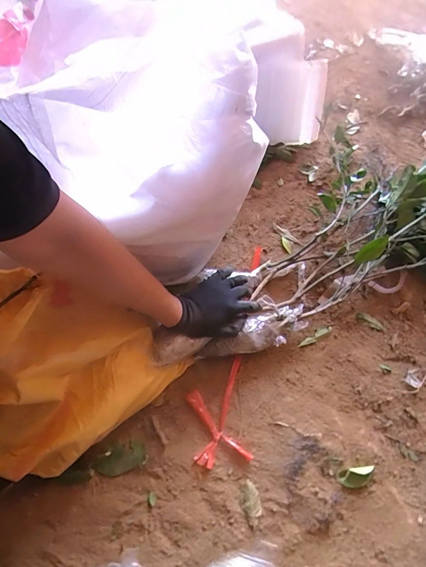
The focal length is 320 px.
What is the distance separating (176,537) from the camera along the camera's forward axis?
49.1cm

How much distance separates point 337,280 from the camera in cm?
66.0

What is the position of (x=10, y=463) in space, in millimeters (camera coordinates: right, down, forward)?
(-277, 246, 437)

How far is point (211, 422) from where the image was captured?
0.554 meters

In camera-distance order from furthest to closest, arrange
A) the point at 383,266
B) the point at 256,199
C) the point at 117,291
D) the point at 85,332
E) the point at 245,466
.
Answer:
the point at 256,199 → the point at 383,266 → the point at 245,466 → the point at 85,332 → the point at 117,291

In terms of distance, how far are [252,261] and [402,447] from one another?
17.08 inches

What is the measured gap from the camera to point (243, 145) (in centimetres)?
36.4

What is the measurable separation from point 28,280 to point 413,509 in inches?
26.78

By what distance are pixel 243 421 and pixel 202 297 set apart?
0.757ft

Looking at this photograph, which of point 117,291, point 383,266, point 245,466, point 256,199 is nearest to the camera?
point 117,291

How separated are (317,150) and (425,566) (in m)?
0.824

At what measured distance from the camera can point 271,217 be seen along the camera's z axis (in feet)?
2.379

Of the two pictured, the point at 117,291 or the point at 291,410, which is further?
the point at 291,410

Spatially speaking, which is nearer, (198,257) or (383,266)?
(198,257)

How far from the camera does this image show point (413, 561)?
49.4cm

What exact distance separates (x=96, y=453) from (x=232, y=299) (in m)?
0.325

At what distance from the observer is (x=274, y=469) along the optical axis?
53.2cm

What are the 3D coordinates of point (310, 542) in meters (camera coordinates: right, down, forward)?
(0.152, 0.405, 0.498)

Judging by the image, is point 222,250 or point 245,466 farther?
point 222,250

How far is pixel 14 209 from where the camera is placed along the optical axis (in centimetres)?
28.0

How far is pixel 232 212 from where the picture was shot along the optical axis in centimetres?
49.9

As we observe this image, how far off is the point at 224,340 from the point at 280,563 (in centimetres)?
34.6

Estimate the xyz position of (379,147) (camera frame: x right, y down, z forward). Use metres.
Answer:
(0.417, -0.340, 0.798)
